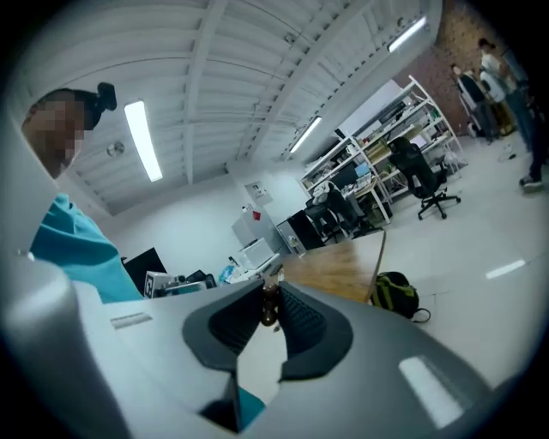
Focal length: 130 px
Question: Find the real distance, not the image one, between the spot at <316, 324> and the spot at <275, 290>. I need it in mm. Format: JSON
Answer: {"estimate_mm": 44}

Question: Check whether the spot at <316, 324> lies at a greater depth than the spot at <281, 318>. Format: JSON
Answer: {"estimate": false}

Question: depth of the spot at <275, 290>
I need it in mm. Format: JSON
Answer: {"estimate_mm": 95}

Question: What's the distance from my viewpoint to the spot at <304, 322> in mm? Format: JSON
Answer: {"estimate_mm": 67}

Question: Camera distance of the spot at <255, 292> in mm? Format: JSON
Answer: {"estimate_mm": 87}

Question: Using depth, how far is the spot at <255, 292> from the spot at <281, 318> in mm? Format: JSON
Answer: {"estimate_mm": 35}

